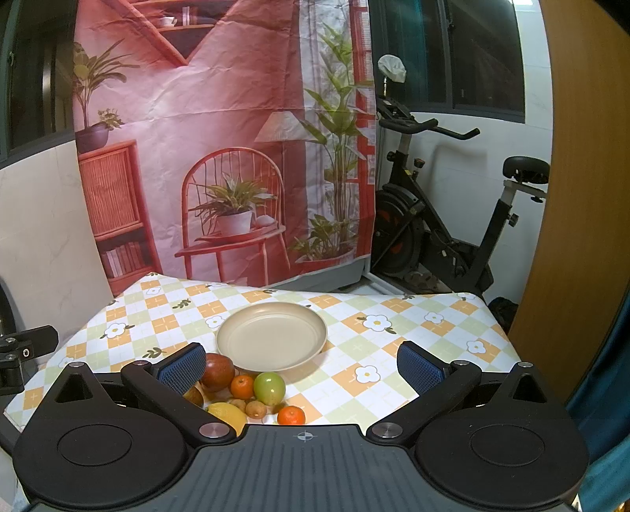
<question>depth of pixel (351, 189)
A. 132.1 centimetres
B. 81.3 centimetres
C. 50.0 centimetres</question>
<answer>A.</answer>
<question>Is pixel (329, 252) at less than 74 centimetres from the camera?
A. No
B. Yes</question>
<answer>A.</answer>
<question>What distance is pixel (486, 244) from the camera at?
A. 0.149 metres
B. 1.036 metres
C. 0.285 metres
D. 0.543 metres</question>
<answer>B.</answer>
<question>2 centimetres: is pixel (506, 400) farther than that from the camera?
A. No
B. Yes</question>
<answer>B.</answer>
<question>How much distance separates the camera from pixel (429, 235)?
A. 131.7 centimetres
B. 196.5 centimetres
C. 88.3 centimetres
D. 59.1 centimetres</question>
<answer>A.</answer>
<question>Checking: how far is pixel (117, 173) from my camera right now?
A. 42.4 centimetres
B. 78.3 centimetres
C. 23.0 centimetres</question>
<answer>B.</answer>
